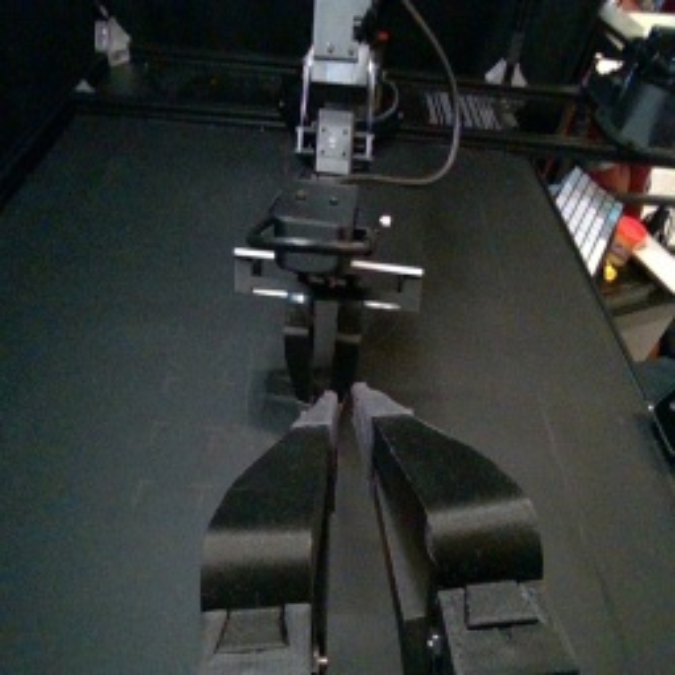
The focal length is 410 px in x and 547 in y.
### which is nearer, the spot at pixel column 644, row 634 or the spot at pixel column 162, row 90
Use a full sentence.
Checking the spot at pixel column 644, row 634 against the spot at pixel column 162, row 90, the one with less depth is the spot at pixel column 644, row 634.

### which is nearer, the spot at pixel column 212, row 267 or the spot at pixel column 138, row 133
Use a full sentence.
Checking the spot at pixel column 212, row 267 against the spot at pixel column 138, row 133, the one with less depth is the spot at pixel column 212, row 267.

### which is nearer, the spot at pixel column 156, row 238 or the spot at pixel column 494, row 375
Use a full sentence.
Checking the spot at pixel column 156, row 238 against the spot at pixel column 494, row 375, the one with less depth is the spot at pixel column 494, row 375.

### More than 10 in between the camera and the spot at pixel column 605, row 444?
Yes

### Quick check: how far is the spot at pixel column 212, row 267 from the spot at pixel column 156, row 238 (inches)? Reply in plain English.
Straight-line distance, the spot at pixel column 212, row 267 to the spot at pixel column 156, row 238: 3.2 in.

